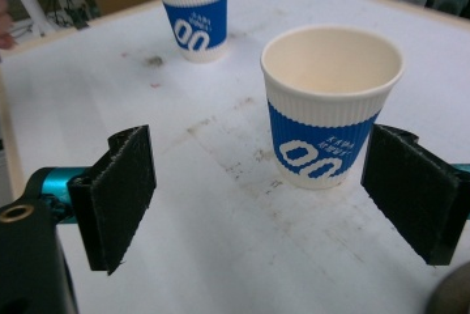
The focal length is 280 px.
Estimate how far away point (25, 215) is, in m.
0.06
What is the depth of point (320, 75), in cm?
19.9
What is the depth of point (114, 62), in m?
0.37
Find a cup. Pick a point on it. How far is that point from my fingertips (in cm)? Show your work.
Where the fingertips would meet: pixel (258, 173), depth ≈ 11.2 cm
Cup: pixel (333, 66), depth ≈ 19.4 cm
Ahead = object depth - fingertip depth = 19.4 - 11.2 = 8.2 cm
Right of the fingertips ≈ 5.8 cm
Down from the fingertips ≈ -6.8 cm
Straight-line distance = √(ahead² + right² + down²) = √(8.2² + 5.8² + (-6.8)²) = 12.1 cm
